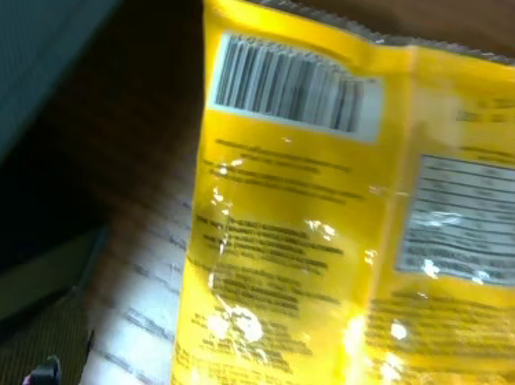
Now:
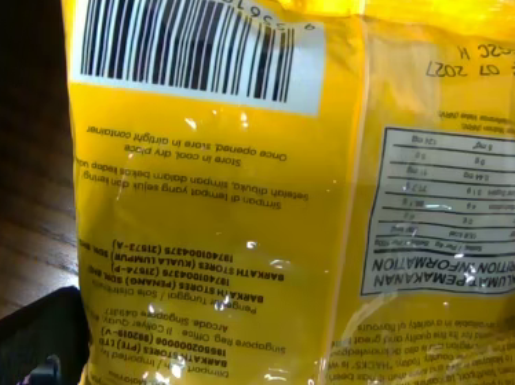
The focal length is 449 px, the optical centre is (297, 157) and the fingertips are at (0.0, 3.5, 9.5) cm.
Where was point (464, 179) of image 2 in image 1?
[477, 195]
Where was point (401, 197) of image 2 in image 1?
[429, 203]
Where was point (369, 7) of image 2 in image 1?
[415, 68]
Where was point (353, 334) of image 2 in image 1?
[387, 298]
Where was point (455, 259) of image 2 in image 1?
[468, 253]
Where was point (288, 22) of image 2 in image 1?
[358, 76]
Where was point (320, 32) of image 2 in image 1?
[379, 84]
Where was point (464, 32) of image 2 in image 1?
[483, 89]
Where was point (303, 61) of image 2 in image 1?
[367, 104]
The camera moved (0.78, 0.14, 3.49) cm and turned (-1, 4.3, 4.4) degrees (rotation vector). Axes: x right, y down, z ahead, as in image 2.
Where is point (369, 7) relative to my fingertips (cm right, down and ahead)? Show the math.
Same point in image 1: (415, 68)
Lens distortion: small
With the camera's turn undone = (415, 68) rotated by (1, -4.3, -4.4) degrees = (373, 54)
Parallax in y = 54 - 7 = 47 px
Pixels from centre = 54 - 157 = -103 px
Depth = (focal length * move down - pixels from centre * move ahead) / parallax = (449 * 0.14 - (-103) * 3.49) / 47 = (62.86 - (-359.47)) / 47 = 422.33 / 47 = 9.0 cm
Right of the camera = (x - centre x) * depth / focal length = (369 - 297) * 9.0 / 449 = 1.4 cm
Down from the camera = (y - centre y) * depth / focal length = (7 - 157) * 9.0 / 449 = -3.0 cm
From the fingertips = (right, down, depth) - fingertips = (1.4, -3.0, 9.0) - (0.0, 3.5, 9.5) = (1.4, -6.5, -0.5) cm
Between the fingers? no
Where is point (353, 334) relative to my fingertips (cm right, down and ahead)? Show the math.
Same point in image 1: (387, 298)
Lens distortion: small
With the camera's turn undone = (387, 298) rotated by (1, -4.3, -4.4) degrees = (362, 282)
Parallax in y = 282 - 334 = -52 px
Pixels from centre = 282 - 157 = 125 px
Depth = (focal length * move down - pixels from centre * move ahead) / parallax = (449 * 0.14 - 125 * 3.49) / (-52) = (62.86 - 436.25) / (-52) = -373.39 / (-52) = 7.2 cm
Right of the camera = (x - centre x) * depth / focal length = (353 - 297) * 7.2 / 449 = 0.9 cm
Down from the camera = (y - centre y) * depth / focal length = (334 - 157) * 7.2 / 449 = 2.8 cm
From the fingertips = (right, down, depth) - fingertips = (0.9, 2.8, 7.2) - (0.0, 3.5, 9.5) = (0.9, -0.7, -2.3) cm
Between the fingers? maybe
